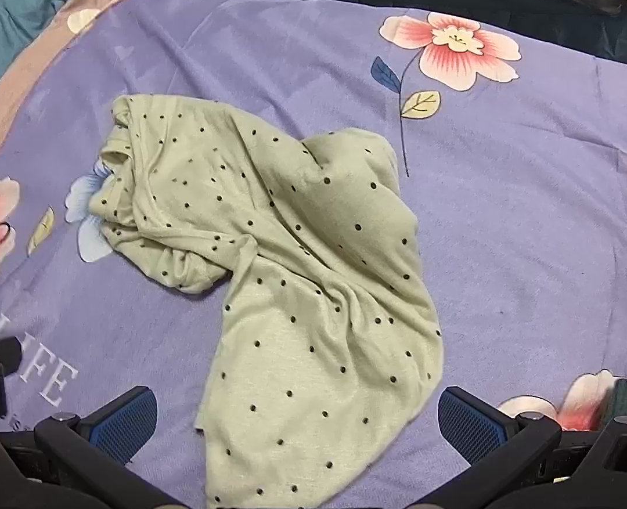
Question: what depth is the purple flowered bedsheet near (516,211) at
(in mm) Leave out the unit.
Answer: 328

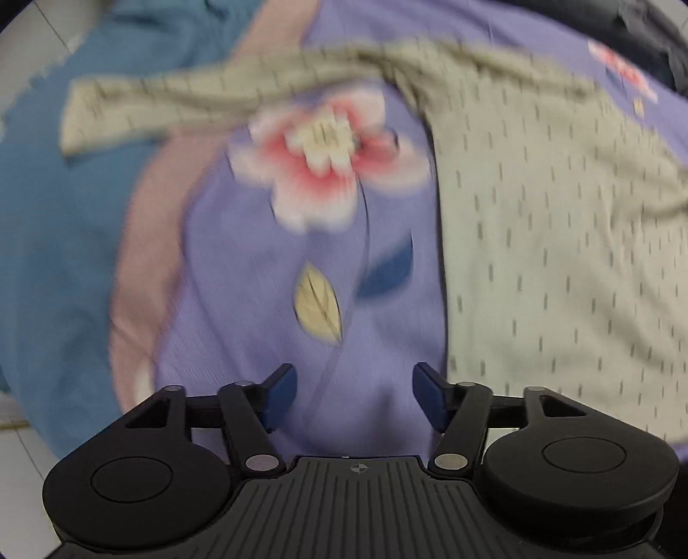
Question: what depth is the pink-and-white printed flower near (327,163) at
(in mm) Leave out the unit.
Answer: 238

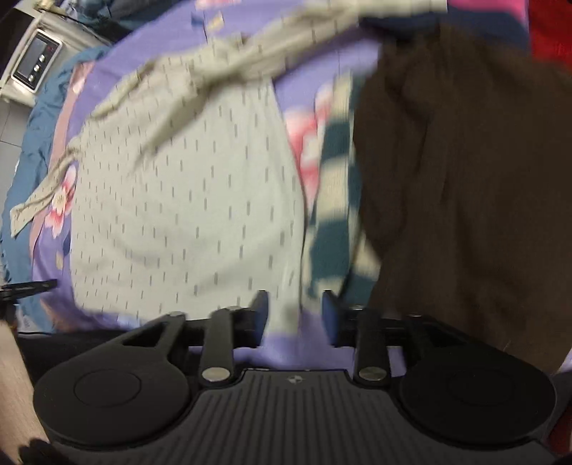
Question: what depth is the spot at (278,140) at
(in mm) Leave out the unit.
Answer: 255

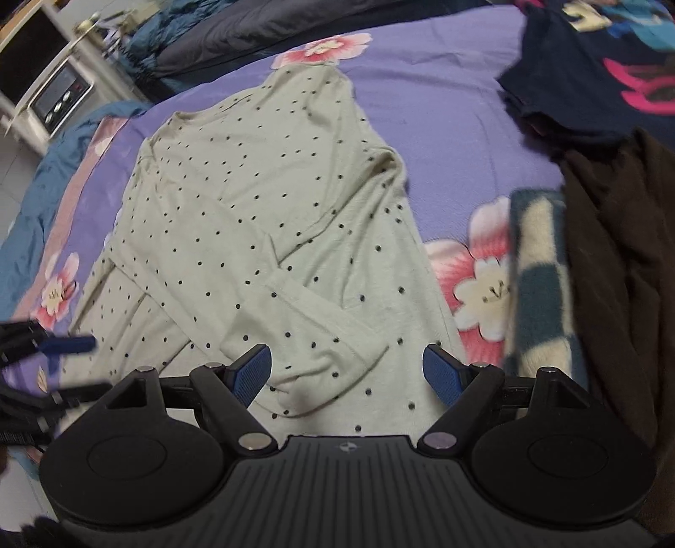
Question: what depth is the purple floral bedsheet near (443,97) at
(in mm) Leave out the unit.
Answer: 276

